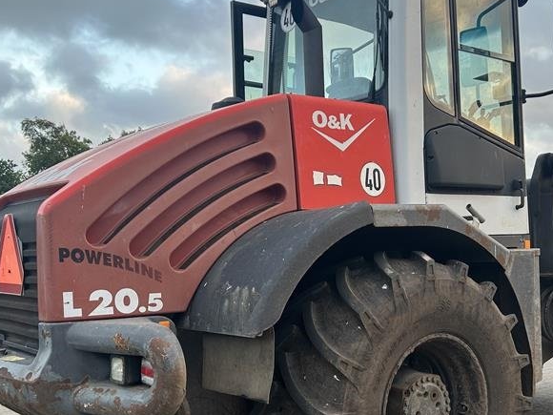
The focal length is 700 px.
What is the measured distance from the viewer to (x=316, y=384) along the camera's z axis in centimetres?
281

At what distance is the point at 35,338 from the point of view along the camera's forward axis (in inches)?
123

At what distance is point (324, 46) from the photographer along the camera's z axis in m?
4.11

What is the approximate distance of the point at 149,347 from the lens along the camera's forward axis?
8.29 feet

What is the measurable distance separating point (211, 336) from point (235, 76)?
7.27ft

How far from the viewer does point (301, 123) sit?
333cm

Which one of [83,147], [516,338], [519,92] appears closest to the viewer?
[516,338]

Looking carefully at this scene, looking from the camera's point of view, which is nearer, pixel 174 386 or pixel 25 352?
pixel 174 386

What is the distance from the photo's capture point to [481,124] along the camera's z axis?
418 cm

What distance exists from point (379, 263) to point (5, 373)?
1662 millimetres

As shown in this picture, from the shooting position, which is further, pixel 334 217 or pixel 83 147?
pixel 83 147

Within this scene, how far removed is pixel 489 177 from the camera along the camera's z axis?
4.16m

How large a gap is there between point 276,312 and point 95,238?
789 millimetres

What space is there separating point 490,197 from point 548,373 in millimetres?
4123

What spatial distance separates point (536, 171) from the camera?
4.92 m

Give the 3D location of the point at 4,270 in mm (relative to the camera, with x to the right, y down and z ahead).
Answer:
(-1255, 295, 3330)

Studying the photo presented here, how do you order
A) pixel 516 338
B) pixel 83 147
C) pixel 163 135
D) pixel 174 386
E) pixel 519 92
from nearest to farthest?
1. pixel 174 386
2. pixel 163 135
3. pixel 516 338
4. pixel 519 92
5. pixel 83 147

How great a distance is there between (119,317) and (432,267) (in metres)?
1.36

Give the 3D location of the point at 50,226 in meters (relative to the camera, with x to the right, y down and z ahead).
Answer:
(-0.86, 0.08, 2.74)

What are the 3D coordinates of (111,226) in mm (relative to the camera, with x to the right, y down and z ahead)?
(-664, 80, 2884)

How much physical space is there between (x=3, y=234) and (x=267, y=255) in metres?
1.32

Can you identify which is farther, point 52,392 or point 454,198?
point 454,198

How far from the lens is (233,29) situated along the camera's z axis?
15.5ft
